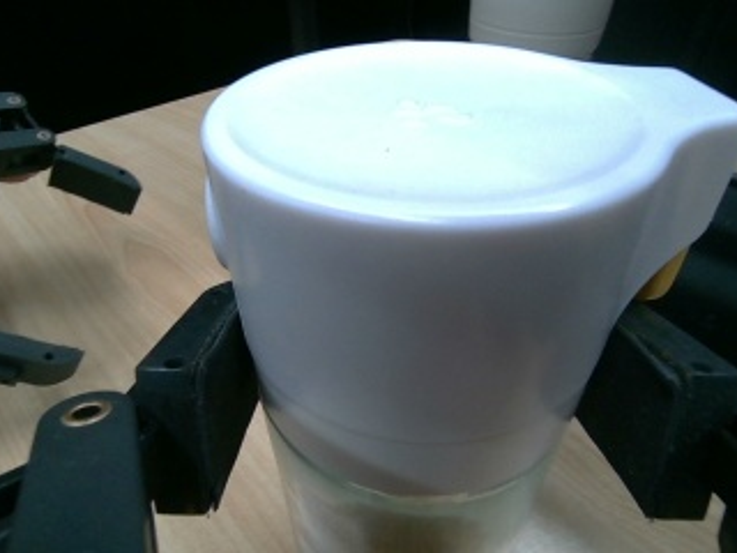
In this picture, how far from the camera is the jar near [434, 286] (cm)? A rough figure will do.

Around 4 cm

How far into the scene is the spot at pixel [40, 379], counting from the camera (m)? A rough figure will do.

Around 0.19 m

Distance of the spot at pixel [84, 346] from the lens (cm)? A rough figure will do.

Around 23 cm

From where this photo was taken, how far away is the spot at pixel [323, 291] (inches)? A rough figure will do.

Around 2 in

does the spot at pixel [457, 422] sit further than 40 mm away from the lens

Yes

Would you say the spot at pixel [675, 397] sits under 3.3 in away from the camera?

Yes

